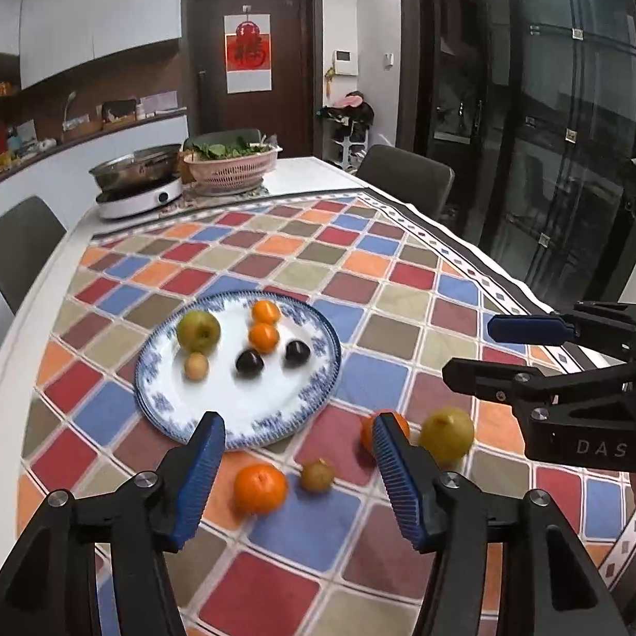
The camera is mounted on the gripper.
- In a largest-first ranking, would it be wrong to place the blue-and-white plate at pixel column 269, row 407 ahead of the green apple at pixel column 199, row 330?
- no
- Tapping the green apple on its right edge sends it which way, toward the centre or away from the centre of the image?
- away from the centre
